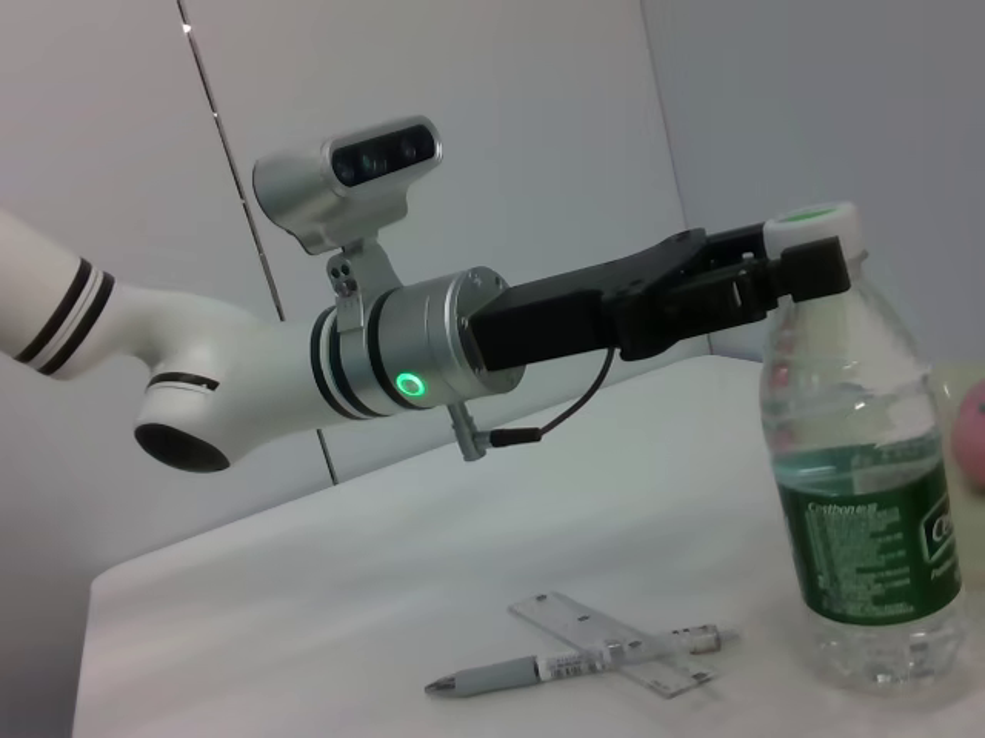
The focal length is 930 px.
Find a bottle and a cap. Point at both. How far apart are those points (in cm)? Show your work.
Bottle: pixel (847, 400), depth ≈ 33.4 cm
Cap: pixel (836, 219), depth ≈ 32.7 cm
Gap in the image plane ≈ 6.4 cm
Depth gap = 33.4 - 32.7 = 0.7 cm
Total distance = √(gap in the image plane² + depth gap²) = √(6.4² + 0.7²) = 6.4 cm
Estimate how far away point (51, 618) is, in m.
0.771
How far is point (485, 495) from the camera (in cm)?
69.7
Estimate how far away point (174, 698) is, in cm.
51.4
